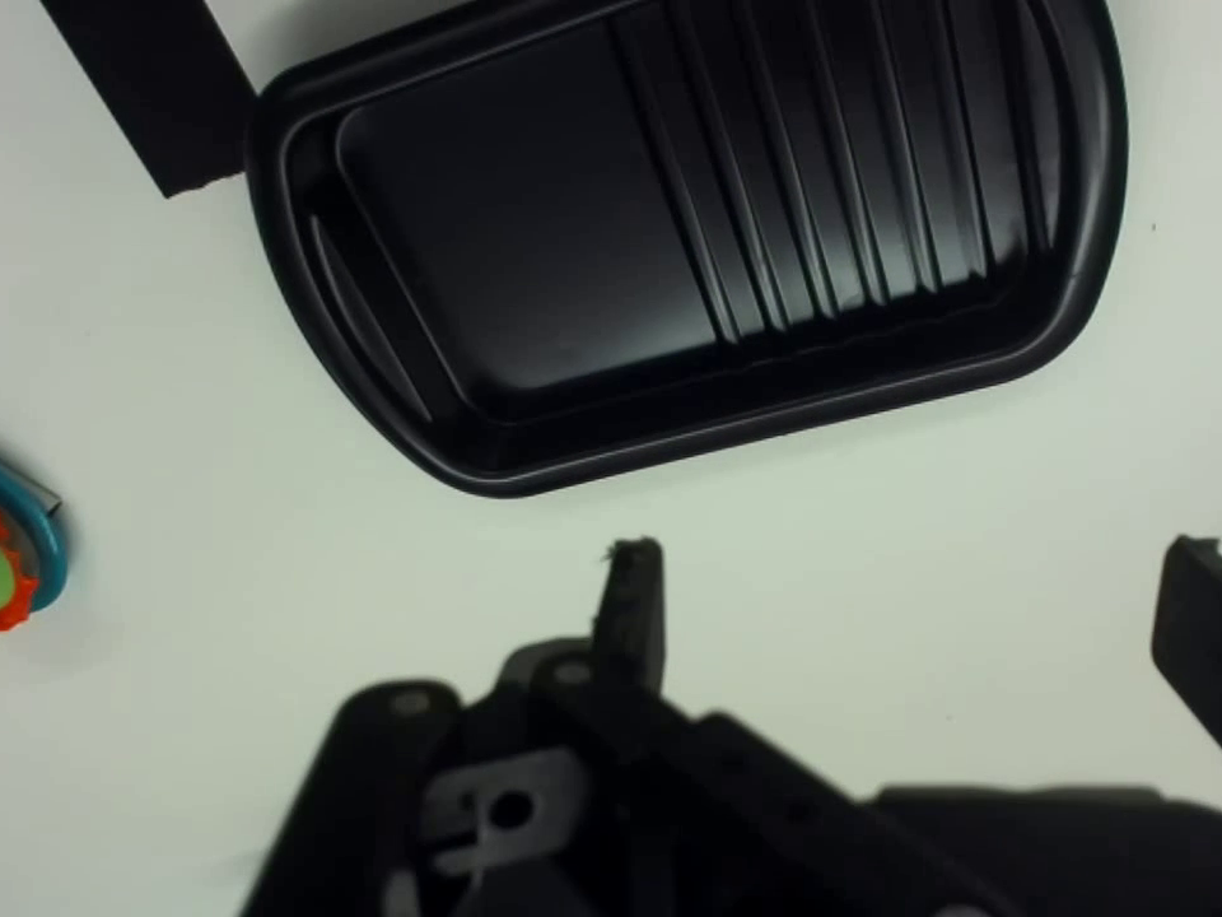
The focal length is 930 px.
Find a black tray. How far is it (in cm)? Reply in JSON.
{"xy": [674, 227], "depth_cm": 30.9}
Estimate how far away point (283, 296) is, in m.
0.301
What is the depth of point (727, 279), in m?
0.317
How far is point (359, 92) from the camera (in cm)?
26.9
